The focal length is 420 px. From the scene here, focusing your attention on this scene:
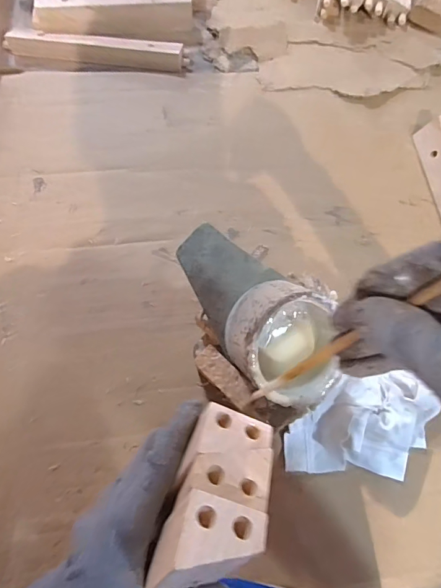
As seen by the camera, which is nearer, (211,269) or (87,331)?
(211,269)

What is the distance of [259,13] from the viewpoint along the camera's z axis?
64.9 cm

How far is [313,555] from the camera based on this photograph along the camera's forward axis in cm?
42.8

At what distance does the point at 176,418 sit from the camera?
0.25m

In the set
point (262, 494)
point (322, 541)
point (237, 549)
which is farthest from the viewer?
point (322, 541)

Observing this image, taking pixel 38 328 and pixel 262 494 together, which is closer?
pixel 262 494

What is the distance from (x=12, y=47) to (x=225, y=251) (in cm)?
52.9

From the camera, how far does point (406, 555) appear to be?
16.85 inches

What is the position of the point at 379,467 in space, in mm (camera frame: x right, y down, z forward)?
(168, 182, 448)

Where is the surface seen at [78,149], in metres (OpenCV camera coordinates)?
(-0.188, -0.192, 0.550)

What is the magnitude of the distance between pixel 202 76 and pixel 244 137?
0.13m

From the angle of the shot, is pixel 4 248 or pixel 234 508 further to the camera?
pixel 4 248

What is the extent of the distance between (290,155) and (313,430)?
0.35 metres

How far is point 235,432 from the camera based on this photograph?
0.24 meters

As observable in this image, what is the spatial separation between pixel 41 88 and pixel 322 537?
2.149 ft

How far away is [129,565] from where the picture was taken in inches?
8.88

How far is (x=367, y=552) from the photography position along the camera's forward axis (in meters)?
0.43

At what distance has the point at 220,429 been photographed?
0.776 feet

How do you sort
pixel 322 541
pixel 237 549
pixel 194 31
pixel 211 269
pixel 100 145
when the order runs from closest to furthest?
1. pixel 237 549
2. pixel 211 269
3. pixel 322 541
4. pixel 100 145
5. pixel 194 31

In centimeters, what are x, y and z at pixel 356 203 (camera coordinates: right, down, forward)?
(17.6, -11.8, 54.4)

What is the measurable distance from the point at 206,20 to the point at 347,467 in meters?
0.66

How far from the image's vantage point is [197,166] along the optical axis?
56.2 centimetres

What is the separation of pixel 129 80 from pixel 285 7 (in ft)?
0.91
